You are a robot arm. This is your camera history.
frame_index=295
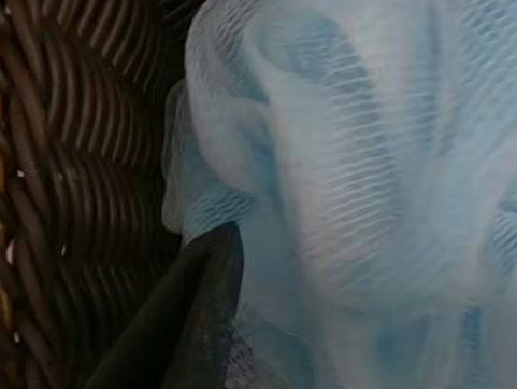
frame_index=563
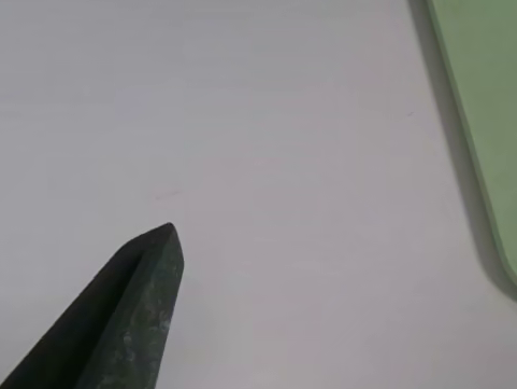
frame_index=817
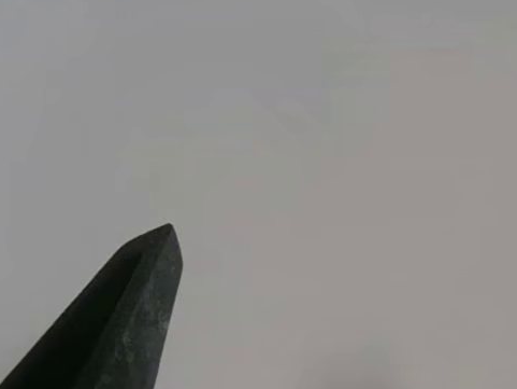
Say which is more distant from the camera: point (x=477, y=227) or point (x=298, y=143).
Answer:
point (x=298, y=143)
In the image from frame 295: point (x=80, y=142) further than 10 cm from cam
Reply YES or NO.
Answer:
YES.
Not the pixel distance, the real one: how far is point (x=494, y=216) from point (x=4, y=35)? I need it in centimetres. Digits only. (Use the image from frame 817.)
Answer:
27.1
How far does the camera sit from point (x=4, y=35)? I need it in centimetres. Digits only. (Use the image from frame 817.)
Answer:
39.9
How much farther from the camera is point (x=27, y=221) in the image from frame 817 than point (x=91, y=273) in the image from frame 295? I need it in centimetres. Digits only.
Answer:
16.5
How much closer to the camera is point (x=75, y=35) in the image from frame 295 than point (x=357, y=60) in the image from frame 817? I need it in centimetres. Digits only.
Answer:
19.0
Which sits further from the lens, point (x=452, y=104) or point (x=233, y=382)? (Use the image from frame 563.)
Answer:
point (x=452, y=104)
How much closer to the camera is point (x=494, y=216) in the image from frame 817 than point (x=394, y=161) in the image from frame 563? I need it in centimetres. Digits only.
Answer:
6.4
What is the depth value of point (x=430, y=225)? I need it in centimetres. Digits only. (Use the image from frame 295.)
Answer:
12.9
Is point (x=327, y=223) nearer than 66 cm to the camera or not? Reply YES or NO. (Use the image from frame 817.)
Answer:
YES.
